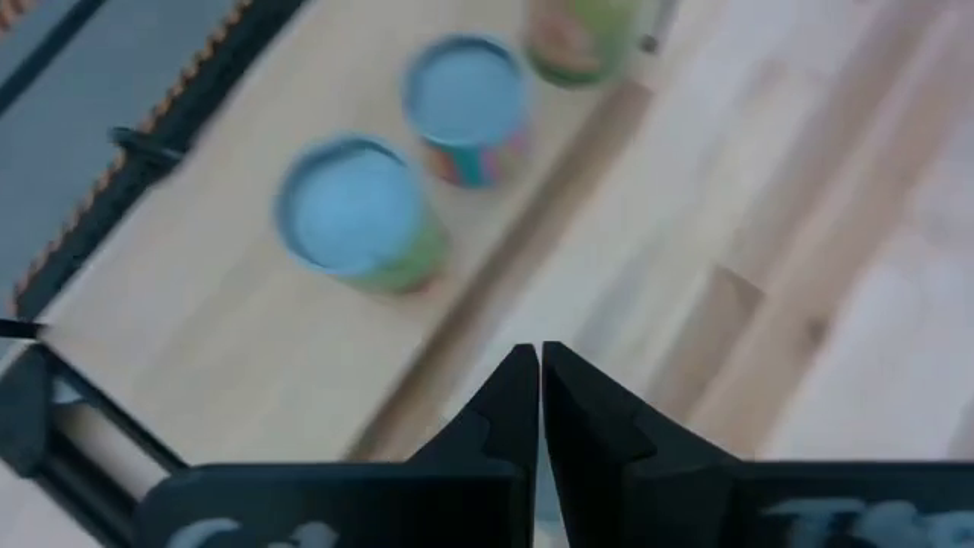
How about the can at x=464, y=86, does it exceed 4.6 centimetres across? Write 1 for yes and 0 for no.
1

